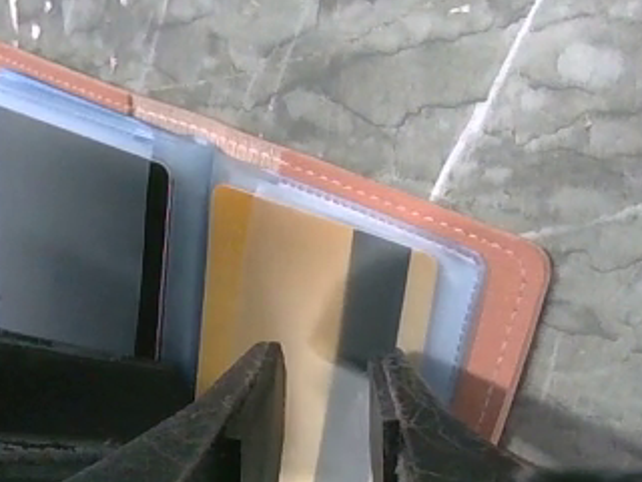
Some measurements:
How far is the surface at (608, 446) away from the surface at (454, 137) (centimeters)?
6

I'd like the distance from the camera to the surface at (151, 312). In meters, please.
0.19

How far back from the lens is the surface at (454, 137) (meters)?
0.14

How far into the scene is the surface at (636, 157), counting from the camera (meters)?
0.12

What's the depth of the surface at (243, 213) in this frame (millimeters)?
168

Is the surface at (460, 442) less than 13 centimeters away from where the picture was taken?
yep

